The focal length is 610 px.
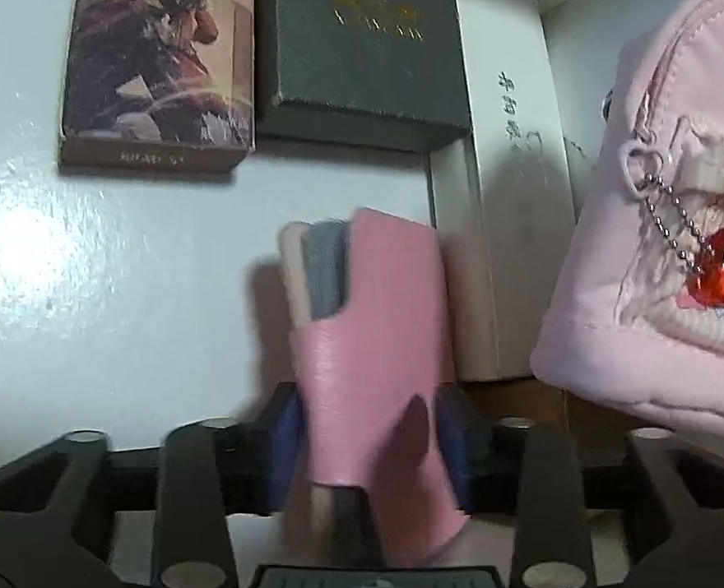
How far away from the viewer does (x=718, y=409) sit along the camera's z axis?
0.130 m

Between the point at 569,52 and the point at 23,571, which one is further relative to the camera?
the point at 569,52

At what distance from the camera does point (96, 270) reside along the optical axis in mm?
157

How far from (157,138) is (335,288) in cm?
6.1

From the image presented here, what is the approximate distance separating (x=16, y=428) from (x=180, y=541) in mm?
99

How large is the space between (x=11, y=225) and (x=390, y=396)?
0.366 ft

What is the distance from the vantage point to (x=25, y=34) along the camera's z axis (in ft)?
0.491

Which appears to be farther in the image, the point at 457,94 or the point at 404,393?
the point at 457,94

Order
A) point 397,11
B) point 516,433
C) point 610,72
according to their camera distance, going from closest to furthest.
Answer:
point 516,433, point 397,11, point 610,72

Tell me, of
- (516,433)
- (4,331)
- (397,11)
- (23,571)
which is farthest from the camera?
(397,11)

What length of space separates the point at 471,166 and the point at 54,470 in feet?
0.516

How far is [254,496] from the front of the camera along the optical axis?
0.331 ft

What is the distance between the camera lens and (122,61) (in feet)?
0.479

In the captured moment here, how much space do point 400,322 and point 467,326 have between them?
0.042m

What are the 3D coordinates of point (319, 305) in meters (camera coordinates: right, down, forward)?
(-0.010, 0.003, 0.152)

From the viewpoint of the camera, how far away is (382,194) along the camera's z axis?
20.6 centimetres

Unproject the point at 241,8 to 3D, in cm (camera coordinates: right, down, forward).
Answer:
(-3.6, -8.4, 16.5)

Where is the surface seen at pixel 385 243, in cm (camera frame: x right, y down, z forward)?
(0.6, -1.4, 16.6)

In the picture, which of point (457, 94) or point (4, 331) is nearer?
point (4, 331)

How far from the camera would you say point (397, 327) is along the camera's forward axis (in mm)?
163

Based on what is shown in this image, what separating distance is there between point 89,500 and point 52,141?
115 mm

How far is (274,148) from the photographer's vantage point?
0.615ft

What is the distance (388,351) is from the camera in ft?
0.522
